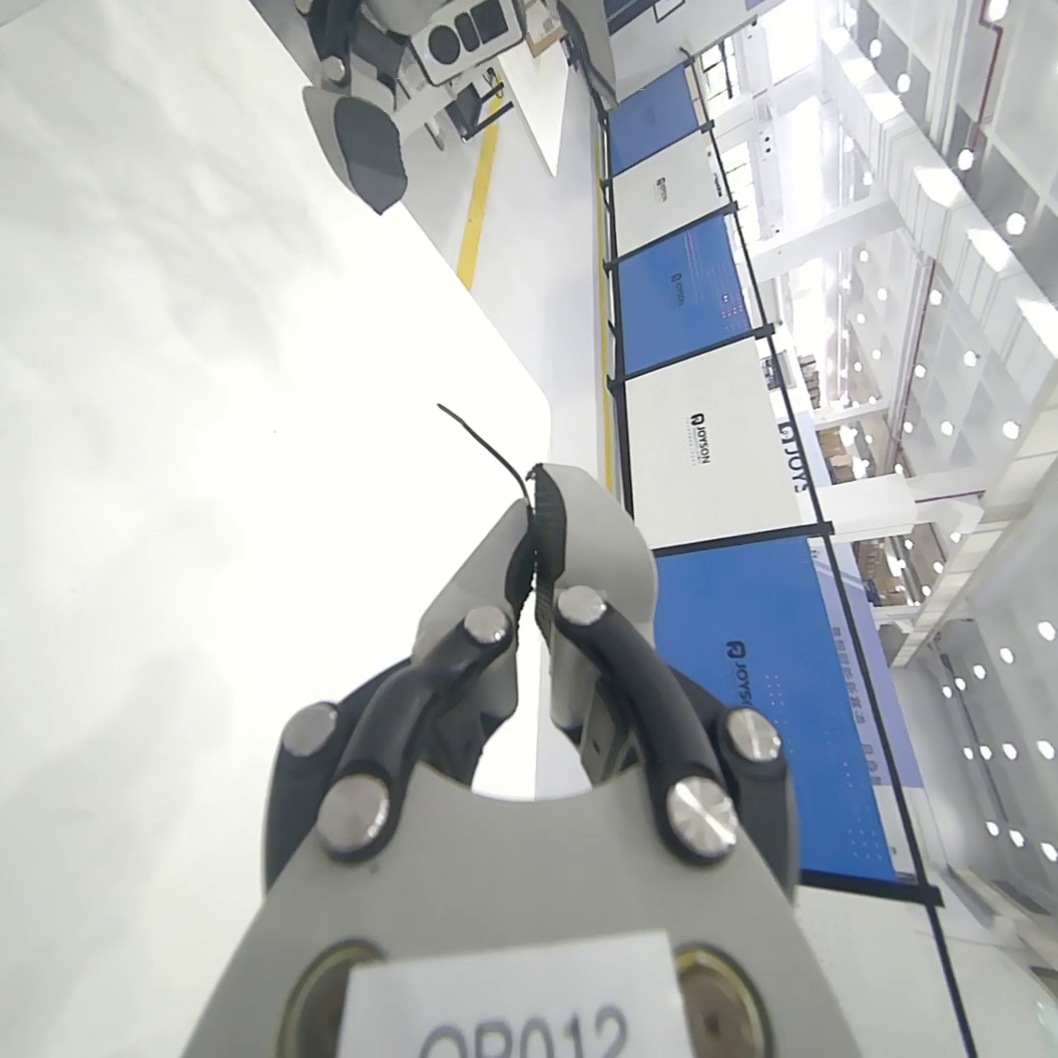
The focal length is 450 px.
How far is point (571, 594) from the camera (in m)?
0.088
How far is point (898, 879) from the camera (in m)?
1.267
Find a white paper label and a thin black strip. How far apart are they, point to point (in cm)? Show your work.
White paper label: at (604, 997), depth: about 4.3 cm
Thin black strip: at (801, 530), depth: about 190.0 cm
Difference across the image: about 98.9 cm
Depth difference = 190.0 - 4.3 = 185.7 cm
Distance = sqrt(difference across the image^2 + depth difference^2) = sqrt(98.9^2 + 185.7^2) = 210.4 cm
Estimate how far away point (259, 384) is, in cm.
30.0
